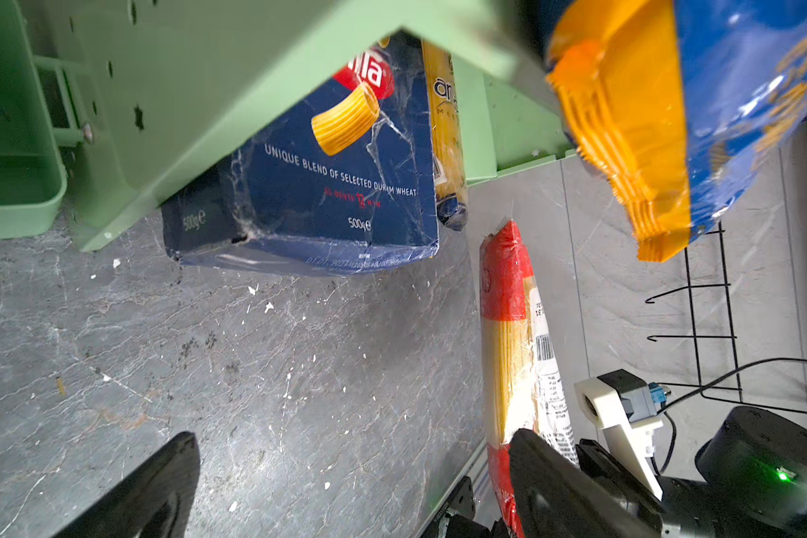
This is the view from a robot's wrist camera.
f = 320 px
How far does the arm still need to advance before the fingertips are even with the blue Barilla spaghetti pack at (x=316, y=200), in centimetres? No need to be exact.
Roughly 7 cm.
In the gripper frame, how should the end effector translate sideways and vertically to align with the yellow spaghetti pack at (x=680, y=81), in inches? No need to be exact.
Right by 3 in and up by 4 in.
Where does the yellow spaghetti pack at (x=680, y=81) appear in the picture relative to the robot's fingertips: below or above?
Above.
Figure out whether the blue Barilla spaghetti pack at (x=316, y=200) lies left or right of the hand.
Left.
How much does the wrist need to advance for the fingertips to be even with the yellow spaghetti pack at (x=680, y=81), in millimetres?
Roughly 15 mm.
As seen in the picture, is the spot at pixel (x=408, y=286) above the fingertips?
Yes.
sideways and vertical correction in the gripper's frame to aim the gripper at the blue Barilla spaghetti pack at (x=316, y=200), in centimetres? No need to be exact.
Left by 2 cm and up by 5 cm.
